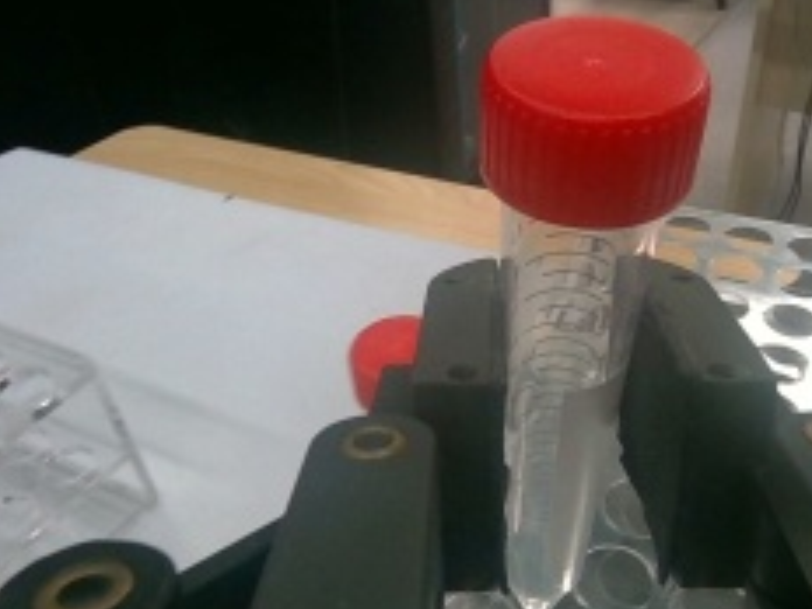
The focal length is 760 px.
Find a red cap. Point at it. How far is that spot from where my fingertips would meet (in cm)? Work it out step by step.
Where the fingertips would meet: at (567, 376), depth: about 11.2 cm
Red cap: at (593, 78), depth: about 5.8 cm
Ahead = object depth - fingertip depth = 5.8 - 11.2 = -5.4 cm
Right of the fingertips: about -0.2 cm
Down from the fingertips: about -2.6 cm
Total distance = sqrt(ahead^2 + right^2 + down^2) = sqrt((-5.4)^2 + (-0.2)^2 + (-2.6)^2) = 6.0 cm
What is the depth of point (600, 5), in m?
3.30
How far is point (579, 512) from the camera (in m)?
0.10
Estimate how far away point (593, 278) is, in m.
0.07
